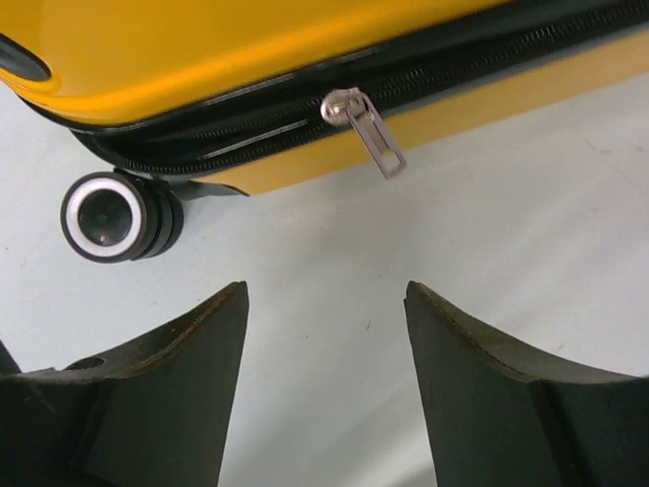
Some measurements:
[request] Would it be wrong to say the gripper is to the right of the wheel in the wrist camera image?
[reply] no
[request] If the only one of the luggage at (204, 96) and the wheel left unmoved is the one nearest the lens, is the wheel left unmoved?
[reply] no
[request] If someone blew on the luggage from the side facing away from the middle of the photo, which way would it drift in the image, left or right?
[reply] right
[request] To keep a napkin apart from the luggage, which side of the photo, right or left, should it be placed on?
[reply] right
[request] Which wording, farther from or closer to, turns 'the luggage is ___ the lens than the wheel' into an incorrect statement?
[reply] farther from
